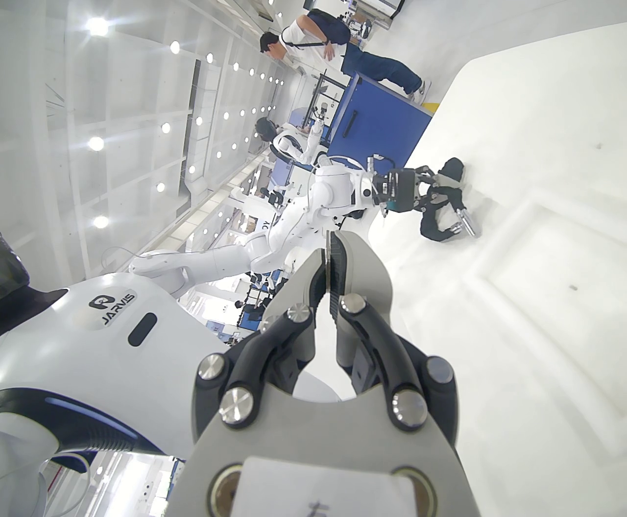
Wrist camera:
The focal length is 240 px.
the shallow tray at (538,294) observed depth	274mm.
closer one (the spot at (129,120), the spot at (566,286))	The spot at (566,286).
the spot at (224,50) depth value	4631mm.
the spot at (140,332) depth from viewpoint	385mm.
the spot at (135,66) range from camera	3116mm.
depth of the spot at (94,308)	360mm.
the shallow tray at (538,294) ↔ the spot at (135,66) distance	4764mm.
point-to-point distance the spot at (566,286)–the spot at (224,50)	6363mm.
